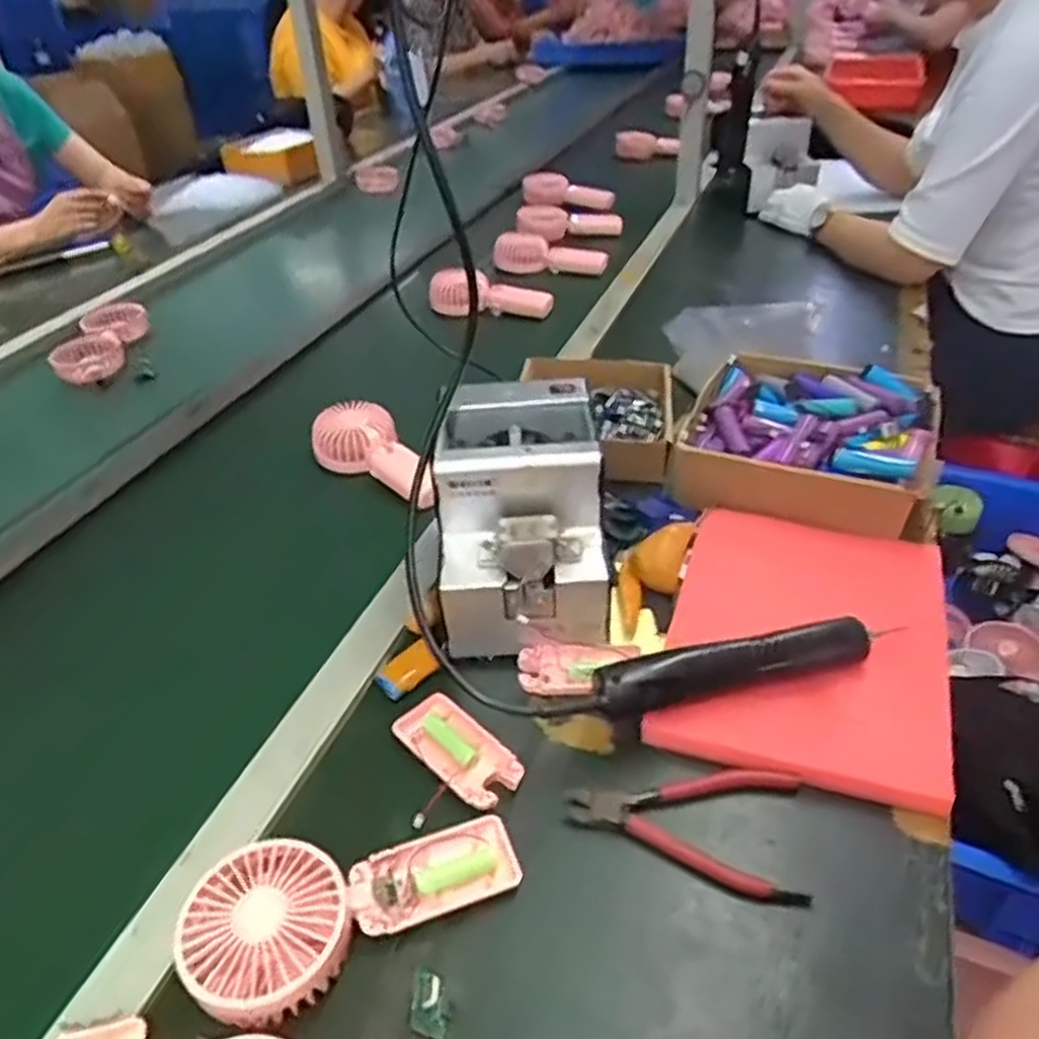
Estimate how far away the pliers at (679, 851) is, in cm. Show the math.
Edges: (570, 791), (798, 790)
Physical size parallel to the image plane ≈ 14.5 cm
Apparent size = √((798 − 570)² + (791 − 790)²) = 228 px
Focal length ≈ 790 px
Distance = focal length × physical size / apparent size = 790 × 14.5 / 228 = 50.2 cm
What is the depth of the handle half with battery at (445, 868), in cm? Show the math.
Edges: (349, 906), (512, 844)
Physical size parallel to the image plane ≈ 10.4 cm
Apparent size = √((512 − 349)² + (906 − 844)²) = 174 px
Distance = focal length × physical size / apparent size = 790 × 10.4 / 174 = 47.2 cm
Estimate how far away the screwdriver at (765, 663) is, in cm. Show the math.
Edges: (597, 701), (902, 627)
Physical size parallel to the image plane ≈ 21.9 cm
Apparent size = √((902 − 597)² + (701 − 627)²) = 314 px
Distance = focal length × physical size / apparent size = 790 × 21.9 / 314 = 55.1 cm
